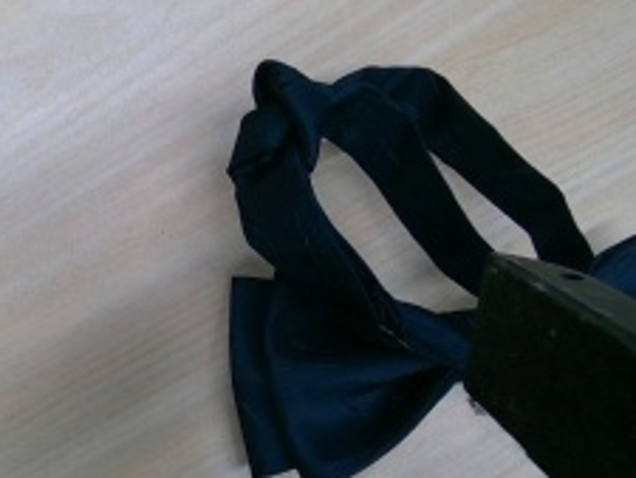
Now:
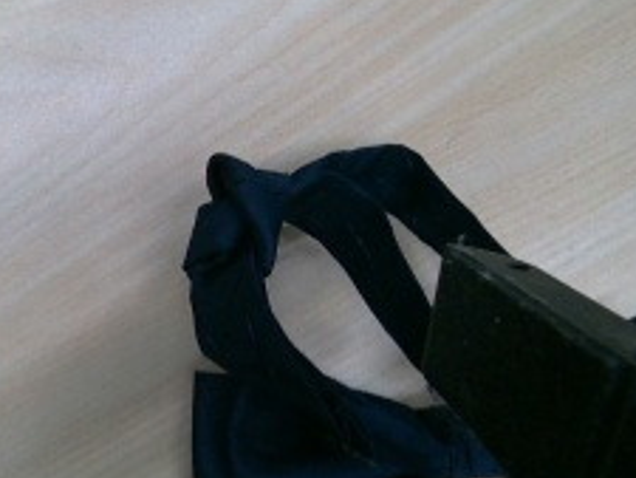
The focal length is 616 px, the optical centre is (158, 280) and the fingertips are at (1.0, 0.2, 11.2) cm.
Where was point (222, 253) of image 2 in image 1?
[269, 152]
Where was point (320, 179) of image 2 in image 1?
[359, 90]
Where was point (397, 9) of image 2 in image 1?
out of view
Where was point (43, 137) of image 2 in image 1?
[92, 55]
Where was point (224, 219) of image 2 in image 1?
[271, 119]
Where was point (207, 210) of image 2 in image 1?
[253, 116]
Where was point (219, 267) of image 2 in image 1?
[264, 167]
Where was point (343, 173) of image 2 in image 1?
[378, 87]
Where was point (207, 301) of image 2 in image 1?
[253, 200]
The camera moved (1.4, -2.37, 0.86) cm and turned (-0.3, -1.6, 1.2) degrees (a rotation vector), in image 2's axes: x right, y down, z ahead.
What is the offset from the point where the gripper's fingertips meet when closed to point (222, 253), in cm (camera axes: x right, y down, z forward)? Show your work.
In image 1: (269, 152)
Lens distortion: small
Without the rotation = (269, 152) rotated by (0.3, 1.6, -1.2) degrees = (284, 145)
Disparity in y = 145 - 253 = -108 px
Pixels from centre = 145 - 280 = -135 px
Depth = (focal length × move down - pixels from centre × move ahead) / disparity = (616 × (-2.37) - (-135) × 0.86) / (-108) = (-1459.92 - (-116.1)) / (-108) = -1343.82 / (-108) = 12.4 cm
Right of the camera = (x - centre x) × depth / focal length = (222 - 158) × 12.4 / 616 = 1.3 cm
Down from the camera = (y - centre y) × depth / focal length = (253 - 280) × 12.4 / 616 = -0.5 cm
From the fingertips = (right, down, depth) - fingertips = (1.3, -0.5, 12.4) - (1.0, 0.2, 11.2) = (0.3, -0.7, 1.2) cm
Between the fingers? maybe
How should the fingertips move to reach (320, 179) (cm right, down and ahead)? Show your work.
In image 1: (359, 90)
Lens distortion: small
Without the rotation = (359, 90) rotated by (0.3, 1.6, -1.2) degrees = (374, 80)
Disparity in y = 80 - 179 = -99 px
Pixels from centre = 80 - 280 = -200 px
Depth = (focal length × move down - pixels from centre × move ahead) / disparity = (616 × (-2.37) - (-200) × 0.86) / (-99) = (-1459.92 - (-172)) / (-99) = -1287.92 / (-99) = 13.0 cm
Right of the camera = (x - centre x) × depth / focal length = (320 - 158) × 13.0 / 616 = 3.4 cm
Down from the camera = (y - centre y) × depth / focal length = (179 - 280) × 13.0 / 616 = -2.1 cm
From the fingertips = (right, down, depth) - fingertips = (3.4, -2.1, 13.0) - (1.0, 0.2, 11.2) = (2.4, -2.3, 1.8) cm
Between the fingers? no
